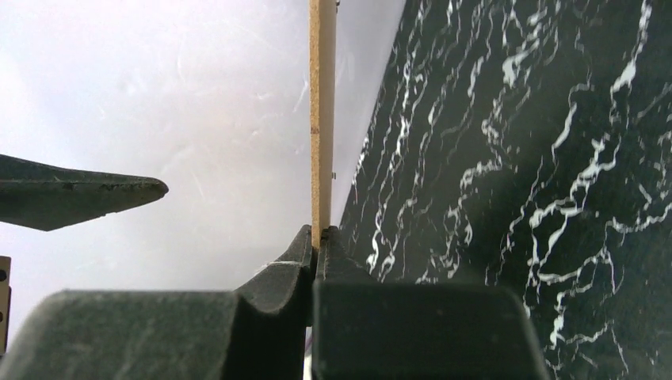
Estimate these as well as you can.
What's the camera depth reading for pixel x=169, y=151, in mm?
Roughly 513 mm.

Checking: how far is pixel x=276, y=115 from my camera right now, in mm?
That's 581 mm.

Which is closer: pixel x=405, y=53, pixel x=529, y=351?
Pixel x=529, y=351, by the look of it.

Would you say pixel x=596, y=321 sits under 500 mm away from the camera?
Yes.

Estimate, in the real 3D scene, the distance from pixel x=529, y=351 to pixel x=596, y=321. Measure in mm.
I get 390 mm.

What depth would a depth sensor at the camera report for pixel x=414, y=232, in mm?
Somewhere near 530 mm.

